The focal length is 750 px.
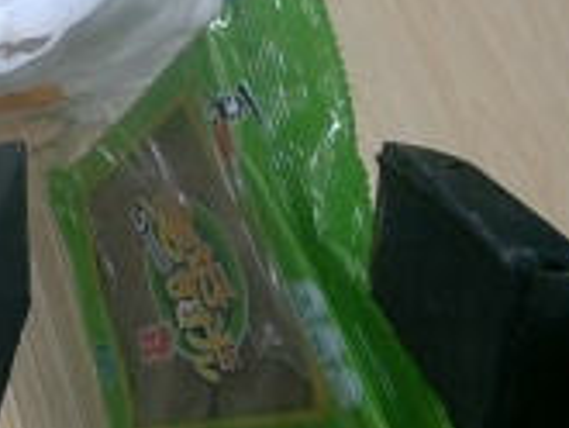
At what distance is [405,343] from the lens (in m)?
0.100

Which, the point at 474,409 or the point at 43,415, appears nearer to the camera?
the point at 474,409

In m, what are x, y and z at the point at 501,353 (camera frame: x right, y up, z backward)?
(0.021, -0.014, -0.081)

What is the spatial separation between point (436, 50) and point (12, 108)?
203mm

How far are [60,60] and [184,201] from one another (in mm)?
57

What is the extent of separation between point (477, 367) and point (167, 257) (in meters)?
0.144

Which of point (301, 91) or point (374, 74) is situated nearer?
point (301, 91)

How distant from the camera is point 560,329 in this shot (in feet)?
0.259

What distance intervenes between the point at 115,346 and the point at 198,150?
95 millimetres

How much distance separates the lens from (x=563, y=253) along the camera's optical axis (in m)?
0.080

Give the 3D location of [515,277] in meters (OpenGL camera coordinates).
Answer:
(0.021, -0.006, -0.078)

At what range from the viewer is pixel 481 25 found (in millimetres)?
387

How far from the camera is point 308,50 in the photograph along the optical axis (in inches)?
6.88

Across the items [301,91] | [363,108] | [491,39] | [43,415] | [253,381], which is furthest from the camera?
[491,39]

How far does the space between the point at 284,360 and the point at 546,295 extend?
0.371 feet

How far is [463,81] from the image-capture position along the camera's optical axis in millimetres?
374

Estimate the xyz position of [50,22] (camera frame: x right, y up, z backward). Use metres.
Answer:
(-0.074, 0.061, -0.227)

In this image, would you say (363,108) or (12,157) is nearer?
(12,157)

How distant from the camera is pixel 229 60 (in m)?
0.174

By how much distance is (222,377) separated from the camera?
0.208 meters

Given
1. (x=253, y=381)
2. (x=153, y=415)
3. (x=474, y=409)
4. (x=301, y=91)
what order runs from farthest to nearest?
(x=153, y=415), (x=253, y=381), (x=301, y=91), (x=474, y=409)

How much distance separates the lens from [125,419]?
0.252 m

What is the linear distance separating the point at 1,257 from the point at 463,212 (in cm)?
5.1
